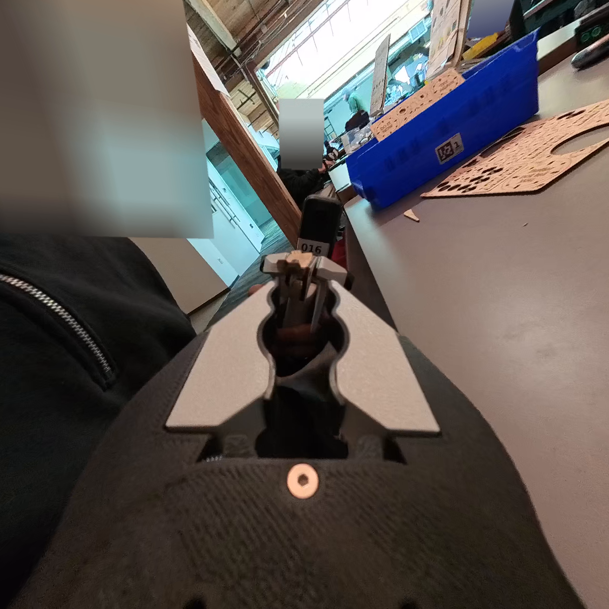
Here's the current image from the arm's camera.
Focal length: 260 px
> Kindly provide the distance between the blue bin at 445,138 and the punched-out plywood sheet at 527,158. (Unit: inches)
It's about 6.0 inches.
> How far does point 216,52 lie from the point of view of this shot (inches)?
It's roughly 185.6 inches from the lens.
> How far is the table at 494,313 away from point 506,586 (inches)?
About 6.5 inches.
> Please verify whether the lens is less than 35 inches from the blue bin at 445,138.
Yes.
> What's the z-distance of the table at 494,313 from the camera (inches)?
Depth: 6.6 inches.
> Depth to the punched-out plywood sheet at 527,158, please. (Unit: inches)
Looks like 12.0 inches.
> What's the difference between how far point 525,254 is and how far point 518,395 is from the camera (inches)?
I'd say 2.6 inches.
